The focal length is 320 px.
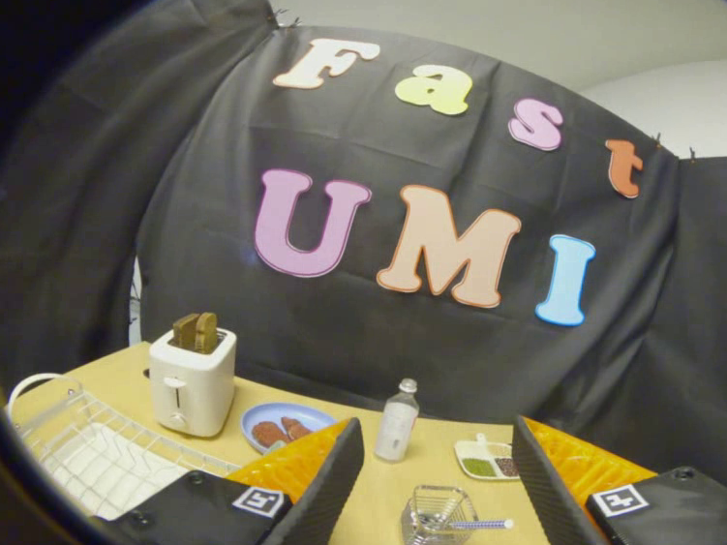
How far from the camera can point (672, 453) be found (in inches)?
17.64

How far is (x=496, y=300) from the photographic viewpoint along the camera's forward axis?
0.842 m

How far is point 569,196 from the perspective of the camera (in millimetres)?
864

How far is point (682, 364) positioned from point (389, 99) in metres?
1.403

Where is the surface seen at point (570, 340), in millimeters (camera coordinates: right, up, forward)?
(626, -236, 801)

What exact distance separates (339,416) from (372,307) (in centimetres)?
34.2

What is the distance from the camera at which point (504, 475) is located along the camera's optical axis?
1.479ft

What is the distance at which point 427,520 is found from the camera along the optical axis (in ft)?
0.989

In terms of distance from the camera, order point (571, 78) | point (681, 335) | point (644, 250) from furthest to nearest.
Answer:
point (571, 78), point (644, 250), point (681, 335)

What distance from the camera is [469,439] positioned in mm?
619

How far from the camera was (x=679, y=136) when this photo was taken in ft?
3.147

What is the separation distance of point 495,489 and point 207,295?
91.8cm

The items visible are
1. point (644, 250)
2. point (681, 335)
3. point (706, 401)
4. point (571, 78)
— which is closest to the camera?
point (706, 401)

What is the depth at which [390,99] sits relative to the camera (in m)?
0.885

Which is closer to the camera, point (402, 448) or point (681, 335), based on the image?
point (402, 448)

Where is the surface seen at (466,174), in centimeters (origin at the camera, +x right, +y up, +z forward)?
(29.0, 34.3, 87.7)

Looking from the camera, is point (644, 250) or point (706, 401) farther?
point (644, 250)

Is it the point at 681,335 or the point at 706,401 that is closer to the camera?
the point at 706,401

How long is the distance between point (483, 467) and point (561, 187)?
97.2cm

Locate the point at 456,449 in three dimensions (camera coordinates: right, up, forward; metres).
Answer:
(0.175, -0.431, 0.553)

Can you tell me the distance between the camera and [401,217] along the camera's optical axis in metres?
0.864

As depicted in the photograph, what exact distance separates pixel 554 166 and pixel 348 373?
1.001 meters

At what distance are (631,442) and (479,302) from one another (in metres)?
0.800
